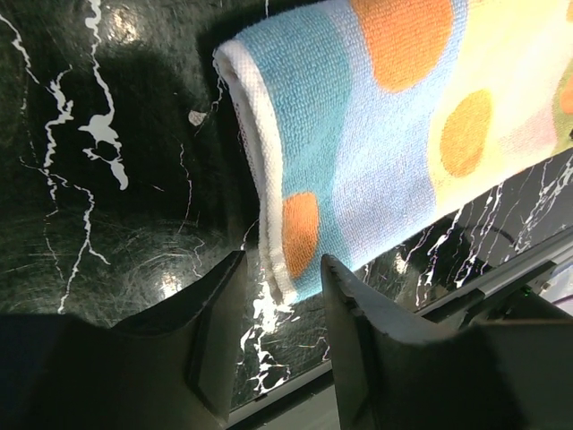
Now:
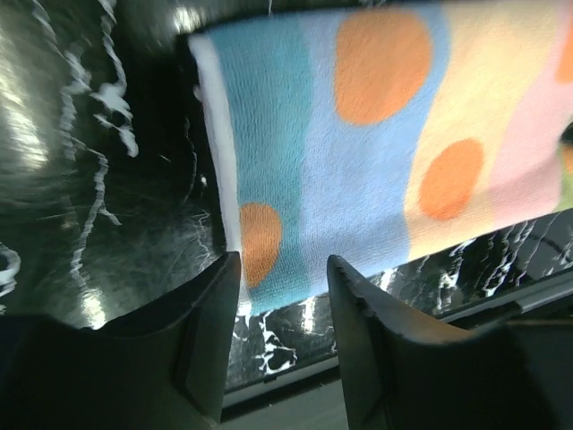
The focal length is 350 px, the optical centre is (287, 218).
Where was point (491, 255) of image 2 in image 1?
[460, 251]
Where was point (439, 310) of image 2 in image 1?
[417, 306]
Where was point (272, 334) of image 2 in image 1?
[267, 353]
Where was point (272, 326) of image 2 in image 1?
[267, 346]
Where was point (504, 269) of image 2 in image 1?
[470, 261]
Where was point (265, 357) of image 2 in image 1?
[260, 378]
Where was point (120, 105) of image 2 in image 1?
[108, 134]
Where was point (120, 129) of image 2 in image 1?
[110, 162]
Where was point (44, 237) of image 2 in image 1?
[20, 289]
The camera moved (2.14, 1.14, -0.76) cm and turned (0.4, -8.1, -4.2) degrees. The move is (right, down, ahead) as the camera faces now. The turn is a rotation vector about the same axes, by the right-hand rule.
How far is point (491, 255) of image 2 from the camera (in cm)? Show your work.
Same point in image 1: (460, 251)
Lens distortion: small
Corrected for the turn = (460, 251) rotated by (-0.4, 8.1, 4.2) degrees = (523, 272)
Shift in x = 523 − 491 = 32 px
Pixels from centre = 523 − 287 = 236 px
Depth = (focal length × move right − pixels from centre × move ahead) / shift = (350 × 2.14 − 236 × (-0.76)) / 32 = (749 − (-179.36)) / 32 = 928.36 / 32 = 29.0 cm
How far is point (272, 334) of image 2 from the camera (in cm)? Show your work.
Same point in image 1: (267, 353)
Lens distortion: small
Corrected for the turn = (267, 353) rotated by (-0.4, 8.1, 4.2) degrees = (307, 356)
Shift in x = 307 − 272 = 35 px
Pixels from centre = 307 − 287 = 20 px
Depth = (focal length × move right − pixels from centre × move ahead) / shift = (350 × 2.14 − 20 × (-0.76)) / 35 = (749 − (-15.2)) / 35 = 764.2 / 35 = 21.8 cm
